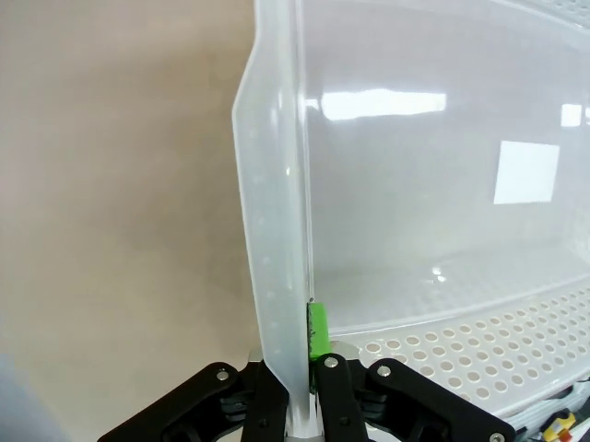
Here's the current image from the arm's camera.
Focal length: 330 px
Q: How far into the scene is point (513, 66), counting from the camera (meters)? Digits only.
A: 0.147
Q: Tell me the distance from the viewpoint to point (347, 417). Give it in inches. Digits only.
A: 3.0
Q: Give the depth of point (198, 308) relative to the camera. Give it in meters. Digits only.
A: 0.175
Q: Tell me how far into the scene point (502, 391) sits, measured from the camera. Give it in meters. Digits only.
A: 0.136
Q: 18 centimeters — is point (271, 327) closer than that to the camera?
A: Yes
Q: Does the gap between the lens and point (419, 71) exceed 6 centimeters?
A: Yes
